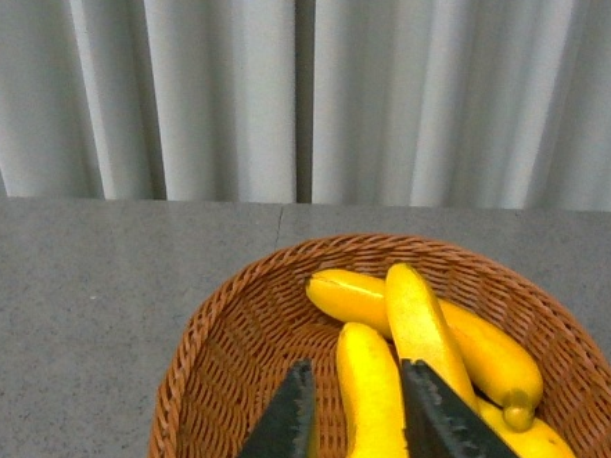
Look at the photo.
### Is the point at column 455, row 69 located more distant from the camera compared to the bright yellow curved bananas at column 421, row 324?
Yes

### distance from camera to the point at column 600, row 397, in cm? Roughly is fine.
30

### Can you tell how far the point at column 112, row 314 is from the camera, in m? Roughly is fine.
0.45

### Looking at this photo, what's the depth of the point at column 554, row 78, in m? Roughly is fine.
0.58

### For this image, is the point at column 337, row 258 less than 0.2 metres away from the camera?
No

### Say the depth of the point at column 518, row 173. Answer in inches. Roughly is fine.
25

